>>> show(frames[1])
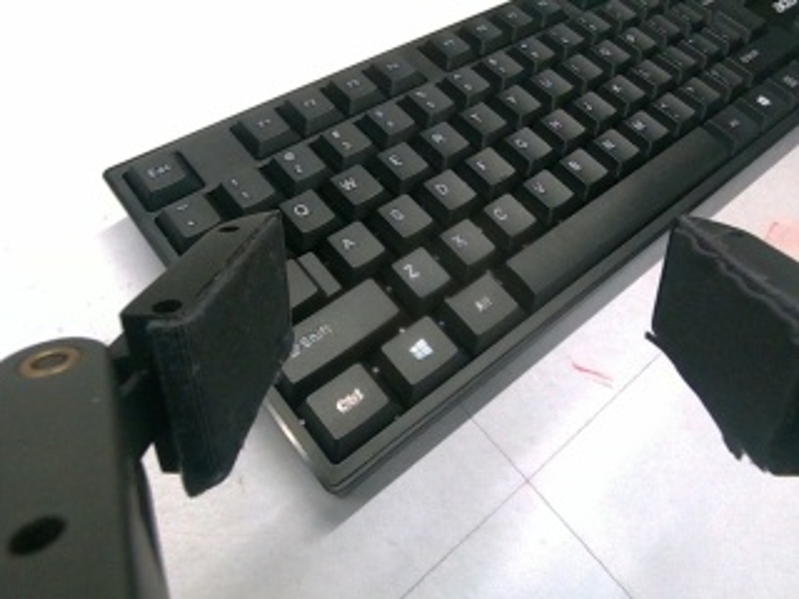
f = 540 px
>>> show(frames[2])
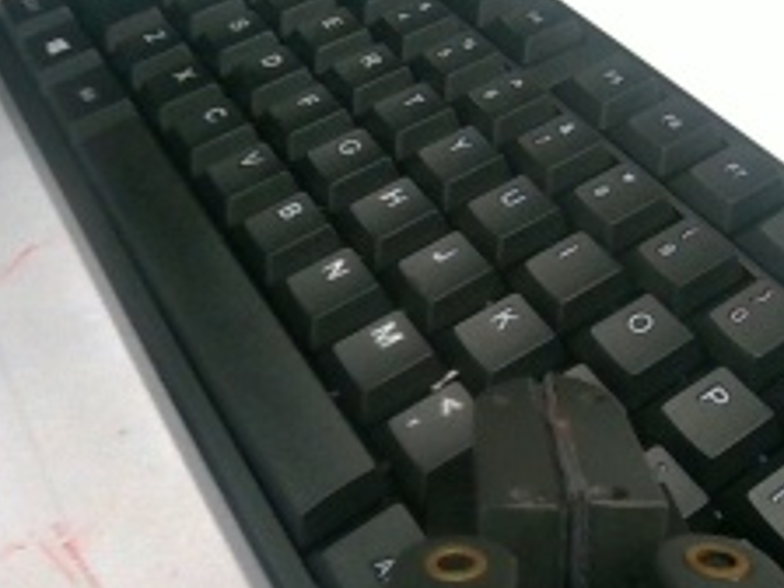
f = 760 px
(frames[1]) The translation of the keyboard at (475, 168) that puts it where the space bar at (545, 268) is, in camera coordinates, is 0.02 m right, 0.03 m down and 0.02 m back.
